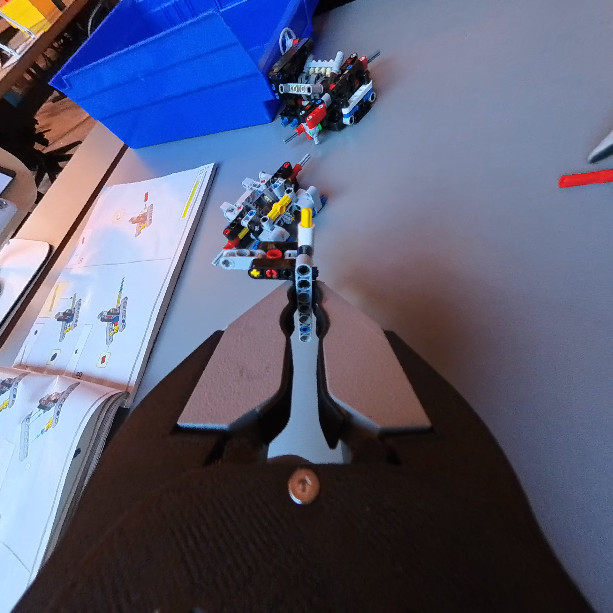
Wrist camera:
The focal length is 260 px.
* **Distance (the spot at pixel column 539, row 293, the grey perforated beam seen at column 303, row 300) (cm):** 13.2
* **straight-line distance the spot at pixel column 248, row 345 to the open instruction booklet seen at column 109, row 282 (cm):** 27.5
* **the grey perforated beam seen at column 303, row 300 depth estimate (cm):** 12.8
* **camera proximity the open instruction booklet seen at column 109, row 282 vs the spot at pixel column 248, row 345:** spot at pixel column 248, row 345
* **direct distance the yellow axle seen at column 306, row 217–the spot at pixel column 394, row 426 (cm):** 8.8
* **farther item, the spot at pixel column 479, row 22 vs the yellow axle seen at column 306, row 217:** spot at pixel column 479, row 22
* **range to the blue bin seen at column 172, row 72 (cm):** 27.3
